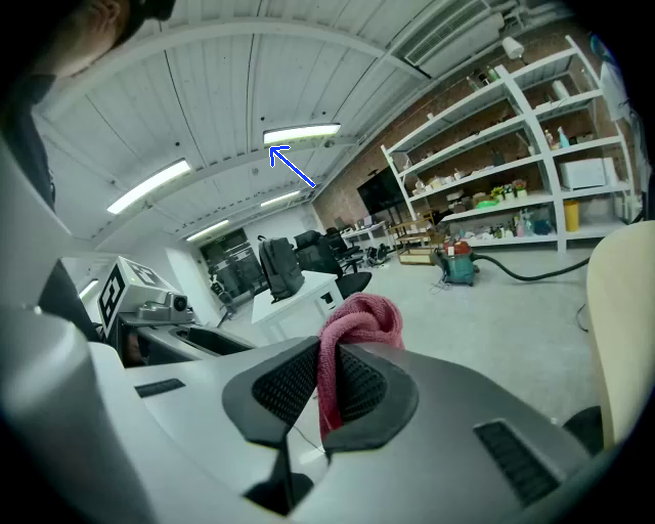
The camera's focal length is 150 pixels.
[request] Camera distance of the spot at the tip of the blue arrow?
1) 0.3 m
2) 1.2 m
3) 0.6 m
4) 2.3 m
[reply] 4
